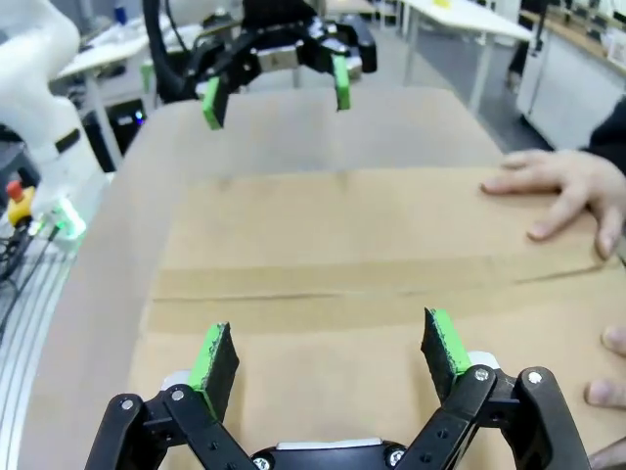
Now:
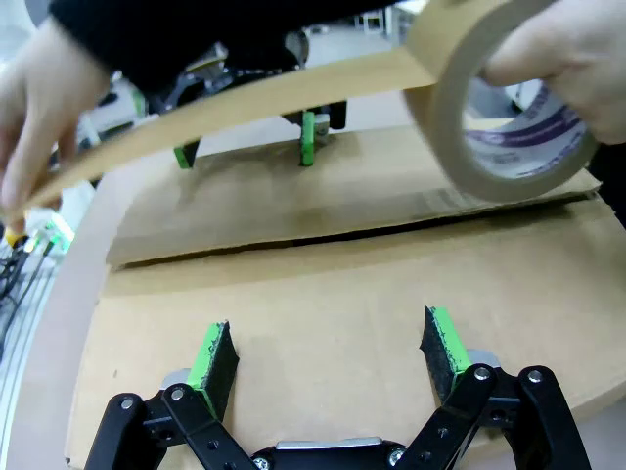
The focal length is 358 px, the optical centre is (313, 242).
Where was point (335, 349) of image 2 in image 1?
[396, 411]
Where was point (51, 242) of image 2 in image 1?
[57, 227]
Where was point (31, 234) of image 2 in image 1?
[36, 216]
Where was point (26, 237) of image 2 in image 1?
[30, 218]
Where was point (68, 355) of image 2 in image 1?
[84, 363]
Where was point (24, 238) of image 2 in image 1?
[28, 219]
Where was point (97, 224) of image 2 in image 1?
[113, 221]
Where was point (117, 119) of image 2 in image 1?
[125, 94]
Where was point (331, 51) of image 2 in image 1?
hidden
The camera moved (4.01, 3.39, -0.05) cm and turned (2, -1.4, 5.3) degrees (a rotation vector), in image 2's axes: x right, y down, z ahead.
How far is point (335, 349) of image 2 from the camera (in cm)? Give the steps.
In image 1: (396, 411)
Lens distortion: too large to triangulate
Estimated depth ≈ 14.6 cm
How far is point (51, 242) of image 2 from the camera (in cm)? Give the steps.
In image 1: (57, 227)
Lens distortion: too large to triangulate
Estimated depth ≈ 55.8 cm
